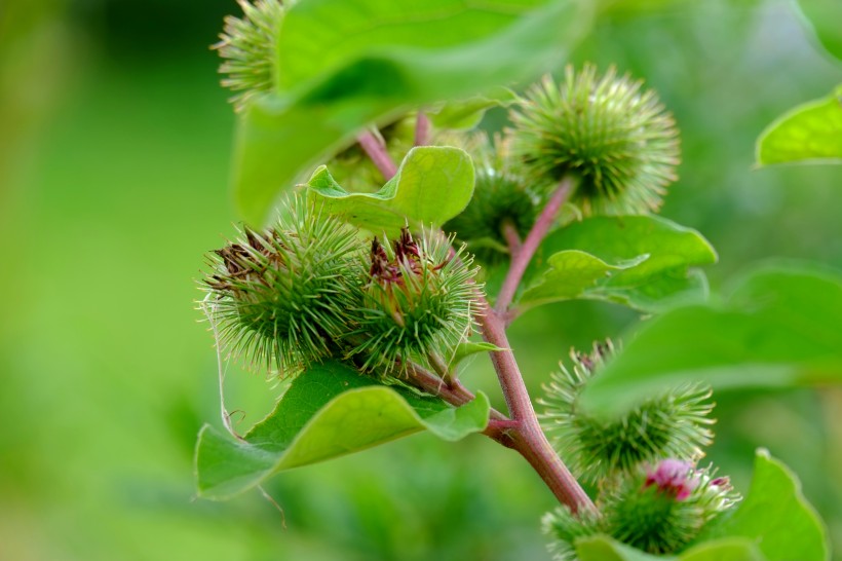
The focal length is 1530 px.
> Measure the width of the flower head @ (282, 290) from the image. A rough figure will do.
about 3 cm
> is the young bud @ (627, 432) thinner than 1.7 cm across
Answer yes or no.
no
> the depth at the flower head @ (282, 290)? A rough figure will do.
about 26 cm
